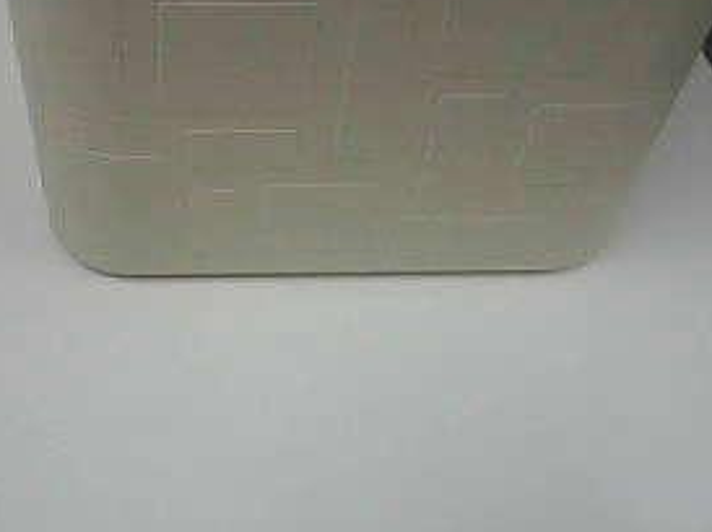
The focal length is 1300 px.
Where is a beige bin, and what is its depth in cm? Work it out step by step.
Position in the image: (393, 40)
Endpoints: (14, 35), (705, 35)
Size in the image = 705 - 14 = 691 px
Physical size ~ 18.9 cm
Distance from the camera = focal length * physical size / size in the image = 1300 * 18.9 / 691 = 35.6 cm
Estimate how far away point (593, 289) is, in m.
0.443
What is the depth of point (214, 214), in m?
0.403
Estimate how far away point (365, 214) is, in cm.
40.7
